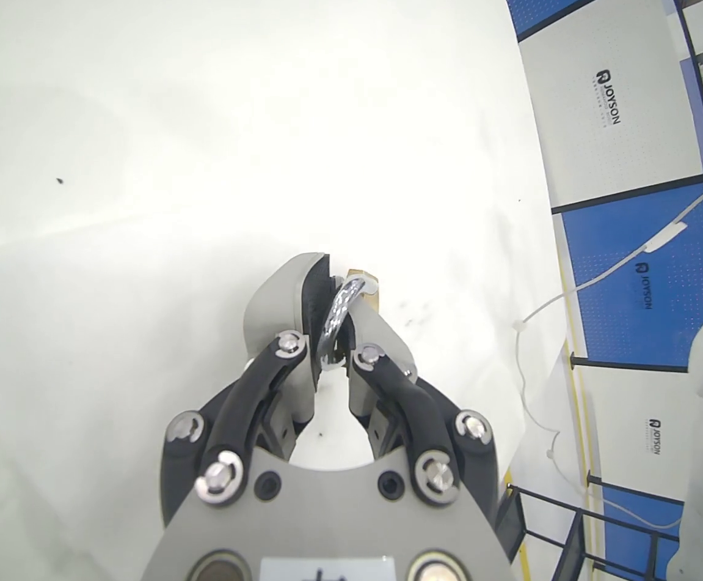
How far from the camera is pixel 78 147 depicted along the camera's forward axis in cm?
8.9

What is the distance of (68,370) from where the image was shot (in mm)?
87

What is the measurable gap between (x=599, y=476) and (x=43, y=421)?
490.7cm

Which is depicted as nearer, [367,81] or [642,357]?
[367,81]

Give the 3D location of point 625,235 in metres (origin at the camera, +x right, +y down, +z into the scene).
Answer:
(2.183, -0.438, 2.294)

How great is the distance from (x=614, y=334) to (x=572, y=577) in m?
1.995

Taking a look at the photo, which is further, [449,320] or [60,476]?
[449,320]

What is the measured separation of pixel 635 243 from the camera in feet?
7.433

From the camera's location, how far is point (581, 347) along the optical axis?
2.885 m

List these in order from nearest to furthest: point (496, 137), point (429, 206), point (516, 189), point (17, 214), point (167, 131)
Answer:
point (17, 214), point (167, 131), point (429, 206), point (496, 137), point (516, 189)

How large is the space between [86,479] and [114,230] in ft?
0.279

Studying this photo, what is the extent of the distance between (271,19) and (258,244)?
120 mm

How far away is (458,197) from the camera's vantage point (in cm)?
26.5

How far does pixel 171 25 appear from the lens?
10.8 cm

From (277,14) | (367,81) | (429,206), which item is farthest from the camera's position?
(429,206)

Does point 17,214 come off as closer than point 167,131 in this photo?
Yes

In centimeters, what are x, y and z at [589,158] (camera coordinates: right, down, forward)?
(188.8, -104.2, 227.0)

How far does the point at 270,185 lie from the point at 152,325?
0.265 ft

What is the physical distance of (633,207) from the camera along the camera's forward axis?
2.197m

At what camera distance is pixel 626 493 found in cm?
306.3

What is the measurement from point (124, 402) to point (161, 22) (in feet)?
0.490

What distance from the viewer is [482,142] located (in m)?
0.307

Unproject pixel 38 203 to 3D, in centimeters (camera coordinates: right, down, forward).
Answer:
(-10.0, -2.7, 8.2)
